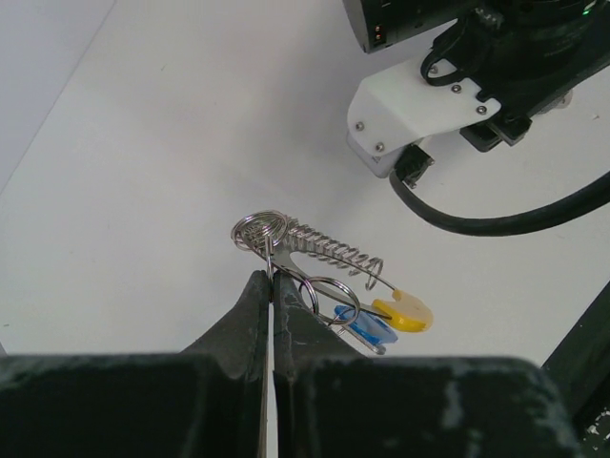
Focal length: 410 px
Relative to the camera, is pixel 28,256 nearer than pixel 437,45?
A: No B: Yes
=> A
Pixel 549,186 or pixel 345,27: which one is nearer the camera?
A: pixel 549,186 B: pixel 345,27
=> A
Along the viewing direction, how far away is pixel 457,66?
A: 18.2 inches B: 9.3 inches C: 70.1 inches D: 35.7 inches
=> B
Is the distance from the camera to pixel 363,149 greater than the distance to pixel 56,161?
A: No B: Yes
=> A
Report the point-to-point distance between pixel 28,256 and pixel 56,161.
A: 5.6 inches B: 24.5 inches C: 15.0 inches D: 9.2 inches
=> A
